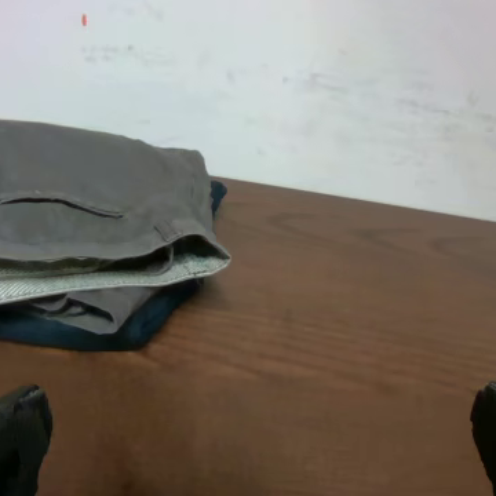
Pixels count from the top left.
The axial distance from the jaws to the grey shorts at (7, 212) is 8.7 inches.
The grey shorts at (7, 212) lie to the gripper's left.
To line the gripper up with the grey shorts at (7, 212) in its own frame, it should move 7.1 inches to the left and 1.7 inches down.
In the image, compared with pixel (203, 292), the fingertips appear lower.
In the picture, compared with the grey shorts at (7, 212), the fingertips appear lower.
